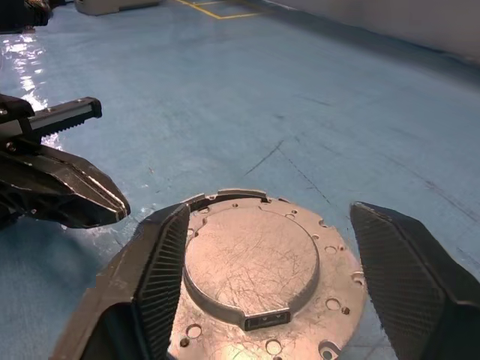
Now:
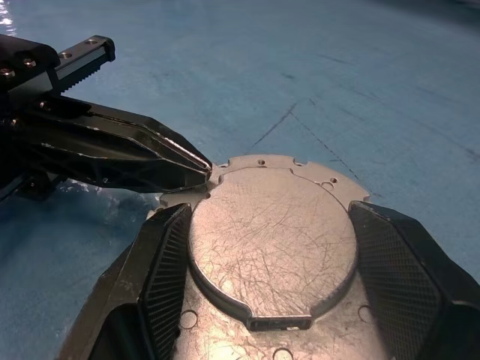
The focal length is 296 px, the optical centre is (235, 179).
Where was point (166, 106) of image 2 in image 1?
[174, 141]
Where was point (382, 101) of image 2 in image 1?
[357, 139]
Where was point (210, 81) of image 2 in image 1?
[212, 120]
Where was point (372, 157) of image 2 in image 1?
[343, 186]
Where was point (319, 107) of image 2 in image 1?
[302, 143]
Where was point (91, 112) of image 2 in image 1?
moved
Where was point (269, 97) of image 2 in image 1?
[261, 134]
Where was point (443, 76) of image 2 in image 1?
[414, 117]
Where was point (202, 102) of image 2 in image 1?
[204, 138]
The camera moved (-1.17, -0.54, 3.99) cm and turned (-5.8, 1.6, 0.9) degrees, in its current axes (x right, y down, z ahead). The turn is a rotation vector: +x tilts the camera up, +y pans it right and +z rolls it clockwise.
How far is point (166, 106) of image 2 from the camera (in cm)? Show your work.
Match in image 1: (174, 141)
Lens distortion: small
Without the rotation = (174, 141) rotated by (5.8, -1.6, -0.9) degrees = (163, 111)
Disparity in y = 111 - 106 = 5 px, too small to triangulate
Depth ≈ 22.5 cm
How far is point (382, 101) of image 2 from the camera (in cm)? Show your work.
Match in image 1: (357, 139)
Lens distortion: small
Without the rotation = (357, 139) rotated by (5.8, -1.6, -0.9) degrees = (349, 107)
Disparity in x = 349 - 382 = -33 px
Pixels from centre = 349 - 235 = 114 px
Depth = (focal length × move right - pixels from centre × move ahead) / disparity = (296 × (-1.17) - 114 × 3.99) / (-33) = (-346.32 - 454.86) / (-33) = -801.18 / (-33) = 24.3 cm
